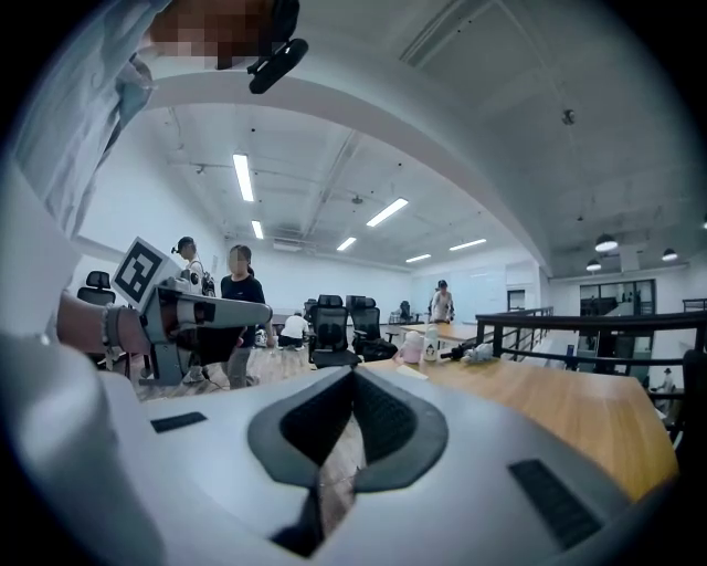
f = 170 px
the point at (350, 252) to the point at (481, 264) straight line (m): 4.706
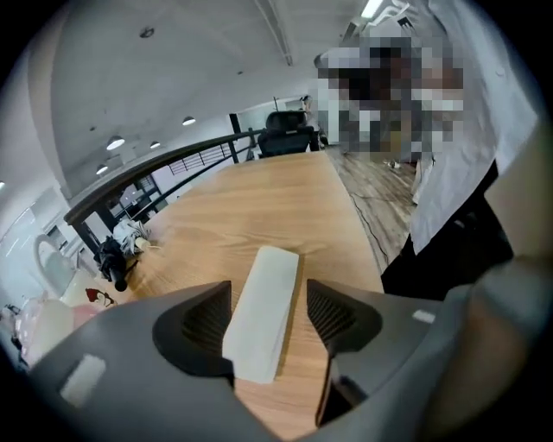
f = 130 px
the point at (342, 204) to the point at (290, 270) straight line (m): 0.212
